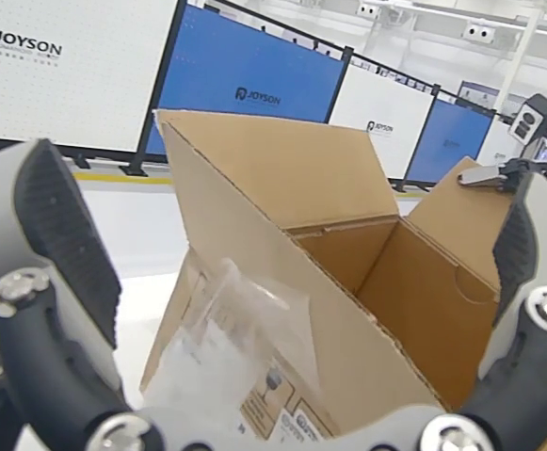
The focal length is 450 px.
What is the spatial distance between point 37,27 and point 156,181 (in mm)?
1033

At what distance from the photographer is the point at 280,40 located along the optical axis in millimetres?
2859

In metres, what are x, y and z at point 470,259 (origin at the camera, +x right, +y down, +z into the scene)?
(0.216, 0.037, 0.496)

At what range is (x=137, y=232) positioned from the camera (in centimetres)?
211.4

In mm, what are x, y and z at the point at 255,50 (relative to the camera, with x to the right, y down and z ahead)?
(-114, -1128, 2785)

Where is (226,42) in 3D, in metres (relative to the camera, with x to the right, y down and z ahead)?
(-0.289, -1.119, 2.643)

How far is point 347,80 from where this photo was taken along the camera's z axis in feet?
11.08

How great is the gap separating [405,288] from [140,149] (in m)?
2.41

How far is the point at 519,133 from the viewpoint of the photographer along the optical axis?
0.57 meters

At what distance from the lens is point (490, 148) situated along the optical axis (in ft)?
17.46

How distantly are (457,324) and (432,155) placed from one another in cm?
440.2

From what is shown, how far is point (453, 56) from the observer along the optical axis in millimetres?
8638

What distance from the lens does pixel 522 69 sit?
7.93 metres

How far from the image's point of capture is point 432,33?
8.86 meters

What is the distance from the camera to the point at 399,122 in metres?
3.99
